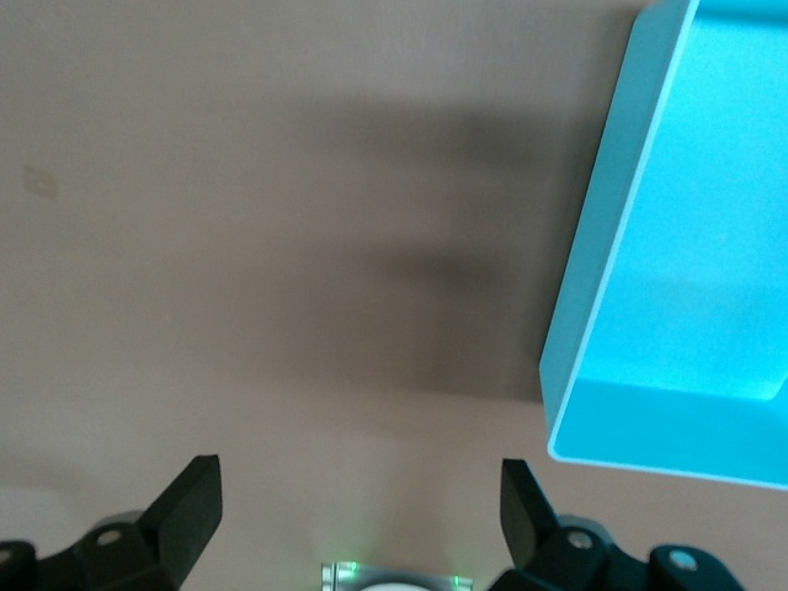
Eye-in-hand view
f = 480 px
In the gripper's forward direction, the gap from the tips to the blue box seen at (663, 368) measures 26.8 cm.
Seen from the wrist camera, the blue box seen at (663, 368) is offset from the fingertips by 25.9 cm right.
